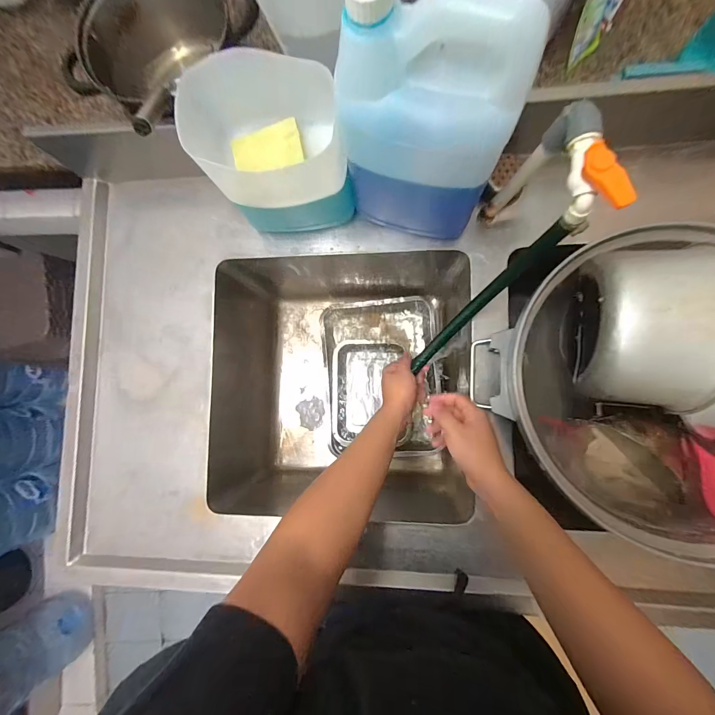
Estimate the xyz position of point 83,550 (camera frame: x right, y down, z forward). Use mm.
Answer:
(-485, 343, 583)

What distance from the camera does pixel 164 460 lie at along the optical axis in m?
0.601

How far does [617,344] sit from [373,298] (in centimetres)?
54.0

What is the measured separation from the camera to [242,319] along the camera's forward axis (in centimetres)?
70.7

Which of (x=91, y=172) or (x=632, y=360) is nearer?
(x=632, y=360)

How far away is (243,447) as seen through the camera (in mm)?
699

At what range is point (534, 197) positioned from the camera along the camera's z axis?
53.8cm

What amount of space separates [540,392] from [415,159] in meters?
0.453

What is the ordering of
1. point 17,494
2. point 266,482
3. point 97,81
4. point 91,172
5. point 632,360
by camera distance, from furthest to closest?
point 17,494
point 266,482
point 91,172
point 97,81
point 632,360

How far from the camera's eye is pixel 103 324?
620 mm

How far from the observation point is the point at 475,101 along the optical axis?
0.315 m

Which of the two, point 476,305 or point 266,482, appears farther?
point 266,482

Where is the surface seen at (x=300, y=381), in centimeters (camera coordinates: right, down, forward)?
(-15.3, 6.3, 88.3)

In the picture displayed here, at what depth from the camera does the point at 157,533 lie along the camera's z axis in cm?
58.4

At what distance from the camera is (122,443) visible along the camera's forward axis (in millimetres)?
609

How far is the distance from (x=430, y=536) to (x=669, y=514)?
1.129 ft

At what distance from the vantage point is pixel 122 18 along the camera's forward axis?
508 millimetres

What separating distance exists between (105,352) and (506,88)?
2.387 ft

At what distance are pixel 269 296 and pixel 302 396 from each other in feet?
0.906

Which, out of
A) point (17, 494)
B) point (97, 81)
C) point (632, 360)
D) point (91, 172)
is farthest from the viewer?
point (17, 494)

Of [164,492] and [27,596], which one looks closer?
[164,492]

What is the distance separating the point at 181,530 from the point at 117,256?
0.519 metres

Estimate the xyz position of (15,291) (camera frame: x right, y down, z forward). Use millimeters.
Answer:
(-1241, -238, 1192)
